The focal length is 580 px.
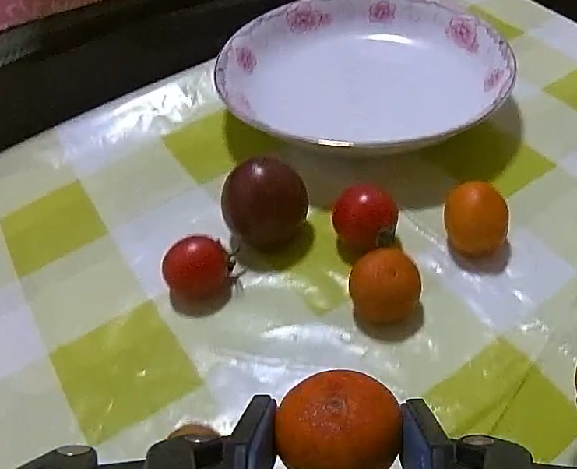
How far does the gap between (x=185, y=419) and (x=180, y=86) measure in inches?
9.38

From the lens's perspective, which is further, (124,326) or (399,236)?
(399,236)

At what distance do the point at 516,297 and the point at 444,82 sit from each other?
16.7 cm

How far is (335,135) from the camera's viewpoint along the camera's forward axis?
326mm

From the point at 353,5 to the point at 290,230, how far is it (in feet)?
0.698

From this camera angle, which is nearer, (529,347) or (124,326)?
(529,347)

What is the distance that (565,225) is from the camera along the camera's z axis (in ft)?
0.882

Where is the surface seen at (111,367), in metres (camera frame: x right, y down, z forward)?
(-0.077, 0.056, 0.238)

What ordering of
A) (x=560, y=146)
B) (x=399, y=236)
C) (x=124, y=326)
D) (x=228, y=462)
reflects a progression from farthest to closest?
(x=560, y=146), (x=399, y=236), (x=124, y=326), (x=228, y=462)

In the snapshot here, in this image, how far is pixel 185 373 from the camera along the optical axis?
0.233m

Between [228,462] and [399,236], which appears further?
[399,236]

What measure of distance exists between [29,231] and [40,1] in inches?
6.00

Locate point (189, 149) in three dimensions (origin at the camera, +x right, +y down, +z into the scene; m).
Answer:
(-0.060, -0.051, 0.342)

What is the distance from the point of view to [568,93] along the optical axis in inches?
13.61

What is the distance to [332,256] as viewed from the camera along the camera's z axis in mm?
273

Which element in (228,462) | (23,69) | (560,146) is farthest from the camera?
(23,69)

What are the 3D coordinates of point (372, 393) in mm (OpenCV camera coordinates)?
(21, 39, 139)

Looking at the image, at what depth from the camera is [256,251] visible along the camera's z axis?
279 mm

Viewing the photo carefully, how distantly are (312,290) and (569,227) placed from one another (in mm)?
134

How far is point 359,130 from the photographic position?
328 mm

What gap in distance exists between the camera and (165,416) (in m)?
0.219

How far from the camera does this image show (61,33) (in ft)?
1.166

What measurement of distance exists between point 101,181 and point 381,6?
0.231 meters
